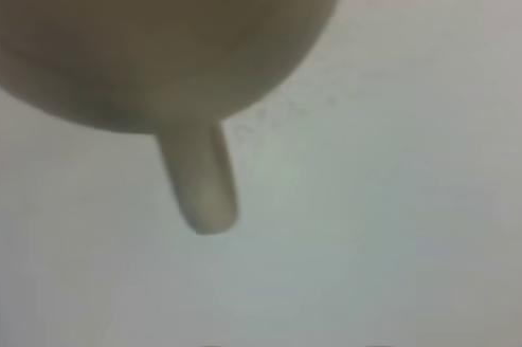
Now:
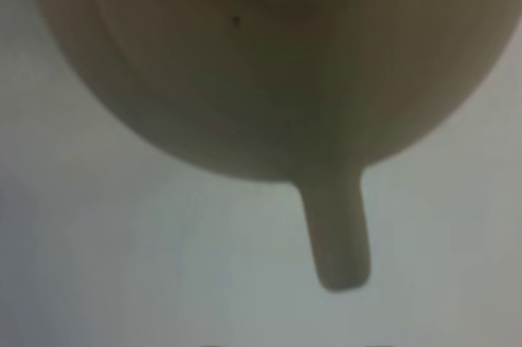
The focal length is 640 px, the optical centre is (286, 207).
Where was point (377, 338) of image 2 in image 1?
[288, 303]
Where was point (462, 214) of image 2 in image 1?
[357, 179]
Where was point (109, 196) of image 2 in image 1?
[13, 164]
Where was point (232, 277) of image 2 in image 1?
[141, 245]
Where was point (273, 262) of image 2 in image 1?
[181, 229]
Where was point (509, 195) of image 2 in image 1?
[399, 160]
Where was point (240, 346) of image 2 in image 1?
[155, 314]
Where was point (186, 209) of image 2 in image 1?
[91, 177]
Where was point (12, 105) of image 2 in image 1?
out of view
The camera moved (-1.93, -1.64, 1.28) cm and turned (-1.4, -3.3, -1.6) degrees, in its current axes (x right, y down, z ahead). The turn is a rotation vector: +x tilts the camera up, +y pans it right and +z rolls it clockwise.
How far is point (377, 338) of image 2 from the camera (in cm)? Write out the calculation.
In image 1: (288, 303)
Lens distortion: small
Without the rotation = (288, 303) rotated by (1.4, 3.3, 1.6) degrees = (322, 288)
Shift in x = 322 − 377 = -55 px
Pixels from centre = 322 − 286 = 36 px
Depth = (focal length × move right − pixels from centre × move ahead) ÷ shift = (640 × (-1.93) − 36 × 1.28) ÷ (-55) = (-1235.2 − 46.08) ÷ (-55) = -1281.28 ÷ (-55) = 23.3 cm
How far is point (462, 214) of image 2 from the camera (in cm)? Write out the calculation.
In image 1: (357, 179)
Lens distortion: small
Without the rotation = (357, 179) rotated by (1.4, 3.3, 1.6) degrees = (396, 166)
Shift in x = 396 − 462 = -66 px
Pixels from centre = 396 − 286 = 110 px
Depth = (focal length × move right − pixels from centre × move ahead) ÷ shift = (640 × (-1.93) − 110 × 1.28) ÷ (-66) = (-1235.2 − 140.8) ÷ (-66) = -1376 ÷ (-66) = 20.8 cm
